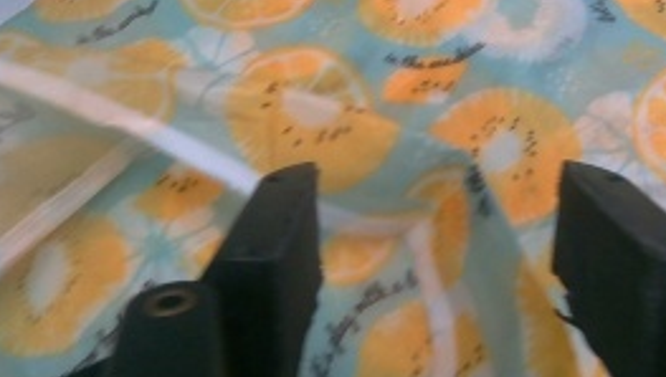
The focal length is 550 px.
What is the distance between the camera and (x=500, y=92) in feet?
0.575

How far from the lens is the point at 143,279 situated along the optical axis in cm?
16.9

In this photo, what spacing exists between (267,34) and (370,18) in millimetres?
38

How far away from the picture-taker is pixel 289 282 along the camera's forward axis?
0.078 m

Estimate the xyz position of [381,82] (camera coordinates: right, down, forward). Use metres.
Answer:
(0.017, -0.036, 0.186)

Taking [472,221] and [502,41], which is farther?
[502,41]

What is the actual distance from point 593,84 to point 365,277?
9.6cm

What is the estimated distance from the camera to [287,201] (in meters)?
0.088

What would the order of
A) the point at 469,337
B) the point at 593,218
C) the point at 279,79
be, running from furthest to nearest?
the point at 279,79
the point at 469,337
the point at 593,218

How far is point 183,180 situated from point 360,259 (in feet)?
0.211

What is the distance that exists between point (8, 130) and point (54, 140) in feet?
0.042

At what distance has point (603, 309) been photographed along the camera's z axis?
79mm

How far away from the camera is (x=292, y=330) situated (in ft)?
0.259

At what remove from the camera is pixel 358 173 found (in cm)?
16.6

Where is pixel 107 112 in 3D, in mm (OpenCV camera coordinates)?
(-66, -23, 169)

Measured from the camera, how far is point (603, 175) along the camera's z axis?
0.089m

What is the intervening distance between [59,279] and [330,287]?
0.082m

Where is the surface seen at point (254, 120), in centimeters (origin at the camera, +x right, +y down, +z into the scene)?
(-2.3, -2.1, 17.1)

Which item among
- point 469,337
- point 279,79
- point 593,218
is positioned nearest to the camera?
point 593,218

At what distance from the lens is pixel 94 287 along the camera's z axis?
170 mm

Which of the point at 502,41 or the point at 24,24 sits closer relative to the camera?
the point at 502,41

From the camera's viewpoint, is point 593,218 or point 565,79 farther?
point 565,79

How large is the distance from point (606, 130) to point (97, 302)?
0.161 meters
